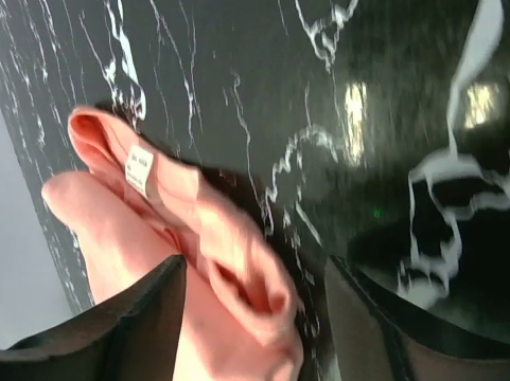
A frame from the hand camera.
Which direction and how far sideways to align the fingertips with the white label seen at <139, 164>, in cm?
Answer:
6.9 centimetres to the left.
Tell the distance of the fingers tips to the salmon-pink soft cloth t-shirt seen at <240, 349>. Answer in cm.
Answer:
5.5 centimetres.
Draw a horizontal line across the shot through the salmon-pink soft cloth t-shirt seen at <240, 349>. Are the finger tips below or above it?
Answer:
Above.
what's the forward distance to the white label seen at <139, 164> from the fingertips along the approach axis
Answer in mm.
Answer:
97 millimetres.
